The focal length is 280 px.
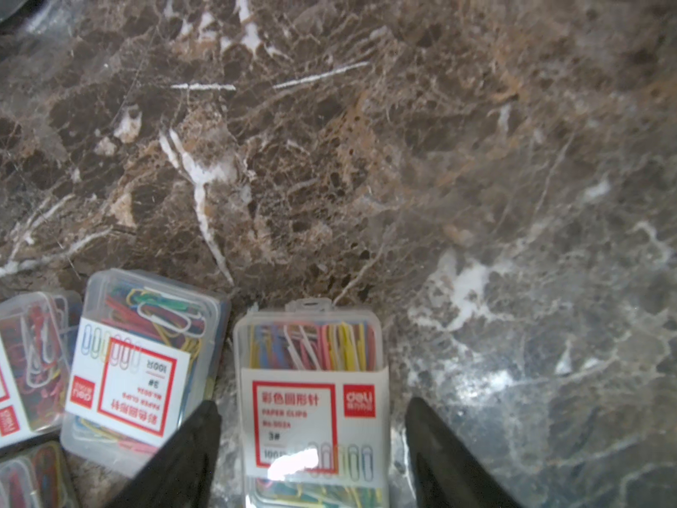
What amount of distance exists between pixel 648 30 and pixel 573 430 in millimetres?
137

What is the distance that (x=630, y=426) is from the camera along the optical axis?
0.11 m

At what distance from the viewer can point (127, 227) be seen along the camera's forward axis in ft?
0.41

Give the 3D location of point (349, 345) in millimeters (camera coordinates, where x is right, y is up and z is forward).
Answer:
(3, -28, 93)

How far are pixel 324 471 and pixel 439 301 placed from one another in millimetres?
70

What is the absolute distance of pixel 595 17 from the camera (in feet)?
0.36

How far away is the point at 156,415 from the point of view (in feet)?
0.32

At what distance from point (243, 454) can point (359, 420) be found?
0.139 ft

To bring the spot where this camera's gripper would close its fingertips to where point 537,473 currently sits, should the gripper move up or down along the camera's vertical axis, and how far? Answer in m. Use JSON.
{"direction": "down", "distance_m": 0.028}

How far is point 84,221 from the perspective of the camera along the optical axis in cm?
12.5

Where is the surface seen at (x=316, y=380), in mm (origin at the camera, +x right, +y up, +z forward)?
(-8, -38, 93)

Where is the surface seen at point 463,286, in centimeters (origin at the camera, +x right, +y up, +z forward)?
(4.8, -1.2, 11.6)

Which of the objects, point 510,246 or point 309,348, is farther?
point 510,246

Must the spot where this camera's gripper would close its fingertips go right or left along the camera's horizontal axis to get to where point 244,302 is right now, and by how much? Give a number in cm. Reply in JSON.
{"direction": "left", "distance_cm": 3.3}

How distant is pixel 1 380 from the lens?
103mm

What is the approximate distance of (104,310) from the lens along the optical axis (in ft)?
0.33

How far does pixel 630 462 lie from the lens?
0.12m

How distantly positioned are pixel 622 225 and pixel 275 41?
14.8 cm

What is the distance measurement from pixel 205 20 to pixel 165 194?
73mm

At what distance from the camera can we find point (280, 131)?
118 mm

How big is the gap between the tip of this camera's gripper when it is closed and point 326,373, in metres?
0.01

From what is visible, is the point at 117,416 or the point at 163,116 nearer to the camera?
the point at 117,416

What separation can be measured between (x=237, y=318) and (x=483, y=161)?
11.6 cm

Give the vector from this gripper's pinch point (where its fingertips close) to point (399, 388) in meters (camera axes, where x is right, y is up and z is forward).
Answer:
(0.032, -0.001, 0.023)
